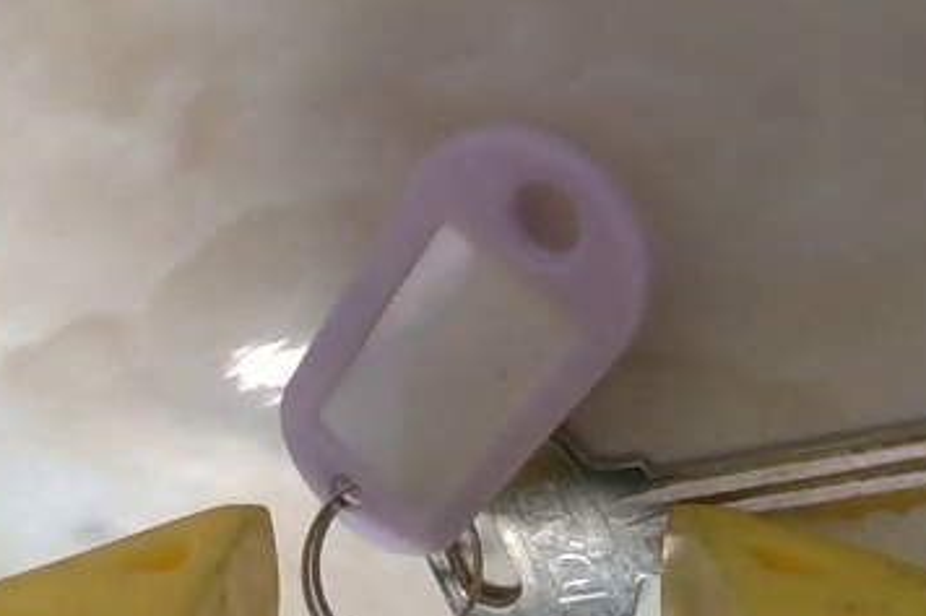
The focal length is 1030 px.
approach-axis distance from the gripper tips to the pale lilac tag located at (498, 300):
0.6 centimeters
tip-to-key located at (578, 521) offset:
right: 1.0 centimeters, up: 0.0 centimeters, forward: 0.4 centimeters
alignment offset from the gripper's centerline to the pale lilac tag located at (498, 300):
right: 0.2 centimeters, up: 2.4 centimeters
